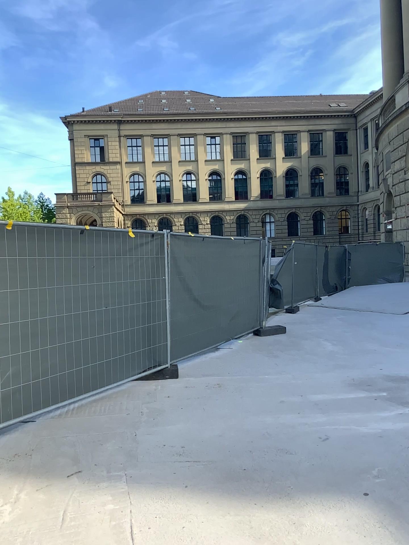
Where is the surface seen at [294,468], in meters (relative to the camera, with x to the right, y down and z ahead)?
(0.68, 1.51, 3.39)

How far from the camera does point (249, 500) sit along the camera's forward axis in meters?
2.97

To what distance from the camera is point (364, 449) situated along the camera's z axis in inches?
146

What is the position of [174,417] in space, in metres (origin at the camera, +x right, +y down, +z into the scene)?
(-0.29, 1.49, 4.48)

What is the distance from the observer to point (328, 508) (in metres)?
2.86

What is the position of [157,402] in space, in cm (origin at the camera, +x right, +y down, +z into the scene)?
(-50, 148, 492)

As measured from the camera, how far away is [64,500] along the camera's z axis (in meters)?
2.99

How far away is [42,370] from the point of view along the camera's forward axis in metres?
4.56

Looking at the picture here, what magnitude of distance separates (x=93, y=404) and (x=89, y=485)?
5.64 ft

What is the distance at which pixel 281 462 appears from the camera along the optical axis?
11.5ft

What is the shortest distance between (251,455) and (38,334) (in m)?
2.42

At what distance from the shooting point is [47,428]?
4.22 meters

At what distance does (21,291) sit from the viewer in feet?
14.8

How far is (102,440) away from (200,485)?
1.16 meters

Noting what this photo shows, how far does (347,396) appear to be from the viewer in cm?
497
